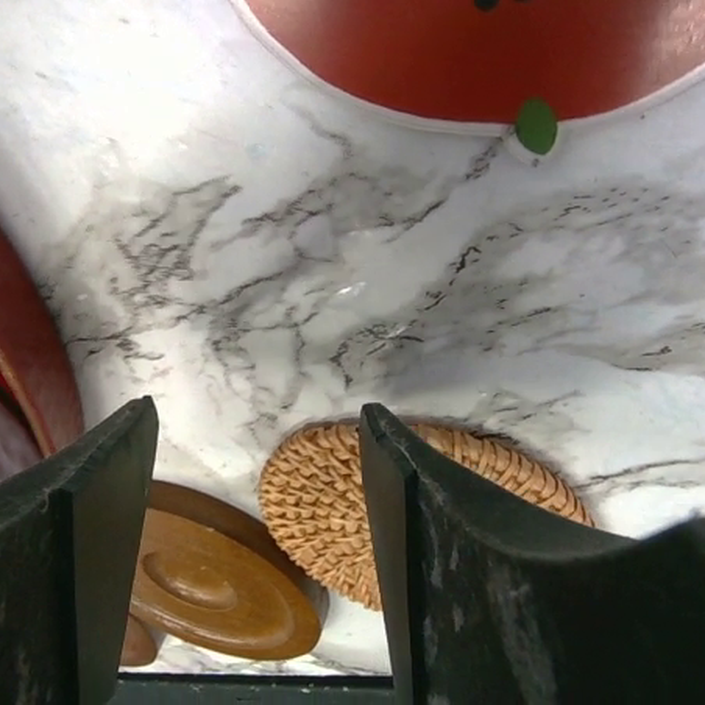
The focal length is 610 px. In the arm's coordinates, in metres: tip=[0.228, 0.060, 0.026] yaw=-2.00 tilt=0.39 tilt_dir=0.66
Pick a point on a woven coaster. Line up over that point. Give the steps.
Woven coaster: pixel (314, 513)
Spot straight below the gripper: (280, 368)
Error right in the image ≈ 0.012 m
Error up in the image ≈ -0.053 m
Image right, in the arm's axes = (cos(yaw), sin(yaw)) = (cos(-2.00), sin(-2.00)) = (-0.416, -0.909)
Image up, in the arm's axes = (-sin(yaw), cos(yaw)) = (0.909, -0.416)
Move = error right * image right + error up * image up = 0.012 * (-0.416, -0.909) + (-0.053) * (0.909, -0.416) = (-0.053, 0.011) m
Goal = tip + move = (0.228, 0.060) + (-0.053, 0.011) = (0.175, 0.071) m
Length of the move = sqrt((-0.053)^2 + 0.011^2) = 0.054 m
Lined up already (within 0.02 m)? 0.054 >= 0.02, so no
